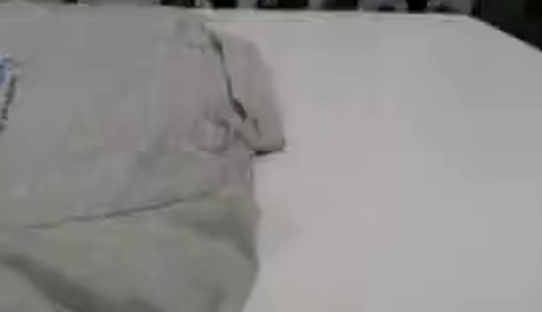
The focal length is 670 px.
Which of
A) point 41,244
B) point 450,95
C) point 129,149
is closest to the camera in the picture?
point 41,244

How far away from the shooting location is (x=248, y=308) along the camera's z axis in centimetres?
27.0

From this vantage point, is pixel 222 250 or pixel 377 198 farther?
pixel 377 198

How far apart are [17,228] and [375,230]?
0.572ft

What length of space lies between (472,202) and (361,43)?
29.8 cm

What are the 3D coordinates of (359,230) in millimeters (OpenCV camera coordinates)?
(43, 38, 339)

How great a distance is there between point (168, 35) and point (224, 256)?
1.028 ft

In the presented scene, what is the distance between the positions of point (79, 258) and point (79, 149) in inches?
4.36

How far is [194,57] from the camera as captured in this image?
20.47 inches

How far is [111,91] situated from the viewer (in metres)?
0.45

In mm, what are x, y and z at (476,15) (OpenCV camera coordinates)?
(361, -247, 1303)

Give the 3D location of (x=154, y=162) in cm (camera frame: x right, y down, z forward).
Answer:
(-6.4, 0.3, 36.2)

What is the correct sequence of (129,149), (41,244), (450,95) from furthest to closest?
(450,95) > (129,149) > (41,244)

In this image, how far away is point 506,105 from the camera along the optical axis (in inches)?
21.05

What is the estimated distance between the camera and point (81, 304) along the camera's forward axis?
0.25 metres

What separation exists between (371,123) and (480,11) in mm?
909

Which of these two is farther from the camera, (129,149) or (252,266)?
(129,149)

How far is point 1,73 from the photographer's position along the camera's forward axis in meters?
0.46

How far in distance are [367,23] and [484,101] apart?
8.60 inches

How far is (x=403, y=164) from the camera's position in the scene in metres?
0.42

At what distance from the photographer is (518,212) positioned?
377 mm

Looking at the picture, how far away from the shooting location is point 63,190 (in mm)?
329

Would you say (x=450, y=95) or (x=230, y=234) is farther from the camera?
(x=450, y=95)
